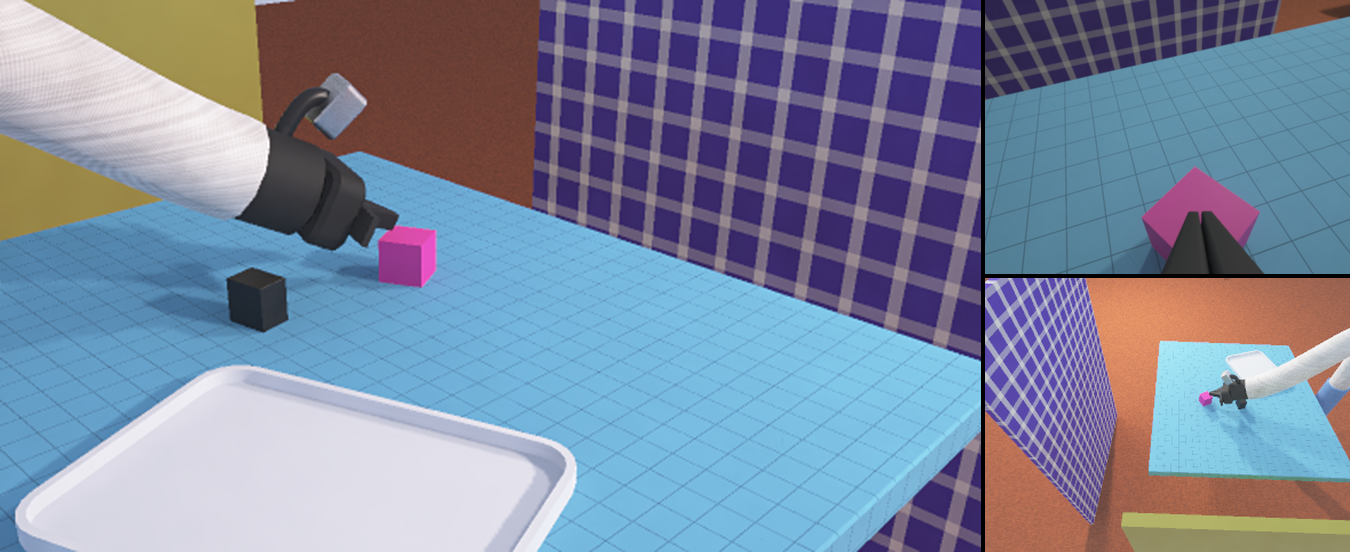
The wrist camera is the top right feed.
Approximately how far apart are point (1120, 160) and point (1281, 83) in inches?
6.29

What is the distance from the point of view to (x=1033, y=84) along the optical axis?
0.568 m

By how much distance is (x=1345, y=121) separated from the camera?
7.25 inches

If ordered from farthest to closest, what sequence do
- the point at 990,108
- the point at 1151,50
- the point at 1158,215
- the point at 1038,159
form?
the point at 1151,50 → the point at 990,108 → the point at 1038,159 → the point at 1158,215

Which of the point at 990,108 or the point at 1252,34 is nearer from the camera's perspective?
the point at 990,108

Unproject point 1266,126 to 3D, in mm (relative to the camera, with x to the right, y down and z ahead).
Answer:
(76, -8, 188)

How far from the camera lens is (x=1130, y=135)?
7.58 inches

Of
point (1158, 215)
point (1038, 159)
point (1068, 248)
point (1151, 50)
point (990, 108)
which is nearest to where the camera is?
point (1158, 215)

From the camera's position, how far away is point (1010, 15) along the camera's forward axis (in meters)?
0.463

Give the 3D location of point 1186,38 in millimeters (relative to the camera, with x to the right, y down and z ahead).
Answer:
(47, -242, 600)

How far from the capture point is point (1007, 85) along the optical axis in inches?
21.73

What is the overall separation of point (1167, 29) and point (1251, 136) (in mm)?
466

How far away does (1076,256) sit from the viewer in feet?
0.437

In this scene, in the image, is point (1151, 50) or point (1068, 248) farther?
point (1151, 50)

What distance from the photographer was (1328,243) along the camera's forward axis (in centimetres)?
12.7

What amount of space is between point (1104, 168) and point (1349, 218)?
6.03 inches

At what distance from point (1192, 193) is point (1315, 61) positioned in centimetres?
21.5

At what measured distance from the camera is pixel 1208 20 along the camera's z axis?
22.98 inches

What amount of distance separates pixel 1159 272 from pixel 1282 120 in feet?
0.465

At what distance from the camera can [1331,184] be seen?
0.492 ft

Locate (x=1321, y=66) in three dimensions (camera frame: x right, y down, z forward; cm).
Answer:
(14.9, -6.8, 23.5)

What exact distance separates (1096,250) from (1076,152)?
79mm

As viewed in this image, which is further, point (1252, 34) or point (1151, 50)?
point (1252, 34)
